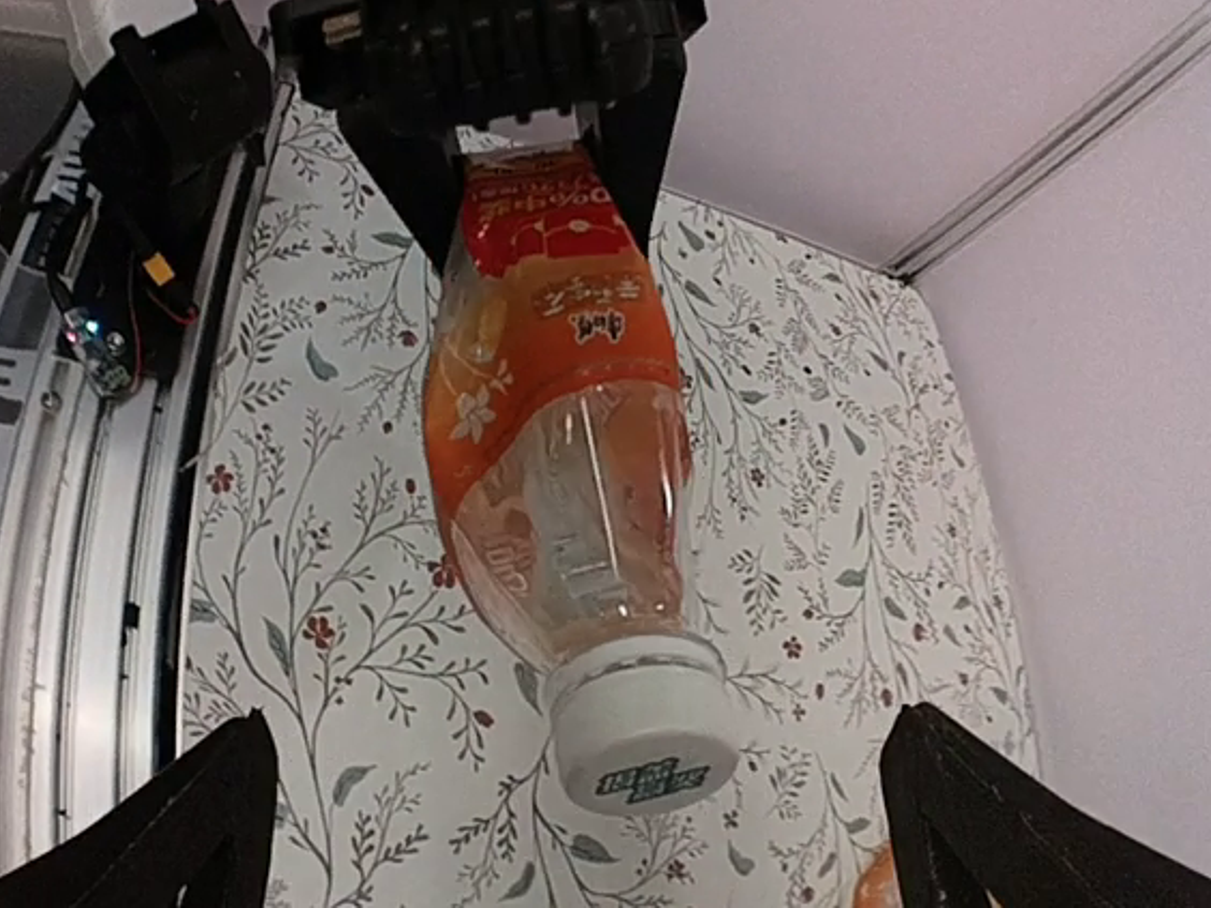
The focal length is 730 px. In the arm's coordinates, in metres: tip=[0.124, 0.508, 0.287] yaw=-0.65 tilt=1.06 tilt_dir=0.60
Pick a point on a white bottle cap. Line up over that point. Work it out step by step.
White bottle cap: pixel (640, 713)
Where the gripper would land: (574, 763)
Gap right in the image ≈ 0.008 m
Gap up in the image ≈ 0.007 m
Image right, in the arm's axes = (cos(yaw), sin(yaw)) = (cos(-0.65), sin(-0.65)) = (0.796, -0.605)
Image up, in the arm's axes = (-sin(yaw), cos(yaw)) = (0.605, 0.796)
Move = gap right × image right + gap up × image up = 0.008 × (0.796, -0.605) + 0.007 × (0.605, 0.796) = (0.011, 0.001) m
Target = tip + move = (0.124, 0.508) + (0.011, 0.001) = (0.135, 0.509) m
Distance to move = √(0.011² + 0.001²) = 0.011 m
Lined up to begin with (within 0.02 m)? 0.011 < 0.02, so yes
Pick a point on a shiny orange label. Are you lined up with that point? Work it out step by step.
Shiny orange label: pixel (559, 316)
Where the gripper would land: (574, 763)
Gap right in the image ≈ -0.002 m
Gap up in the image ≈ 0.077 m
Image right, in the arm's axes = (cos(yaw), sin(yaw)) = (cos(-0.65), sin(-0.65)) = (0.796, -0.605)
Image up, in the arm's axes = (-sin(yaw), cos(yaw)) = (0.605, 0.796)
Move = gap right × image right + gap up × image up = -0.002 × (0.796, -0.605) + 0.077 × (0.605, 0.796) = (0.045, 0.063) m
Target = tip + move = (0.124, 0.508) + (0.045, 0.063) = (0.169, 0.571) m
Distance to move = √(0.045² + 0.063²) = 0.077 m
Lined up (within 0.02 m)? 0.077 ≥ 0.02, so no
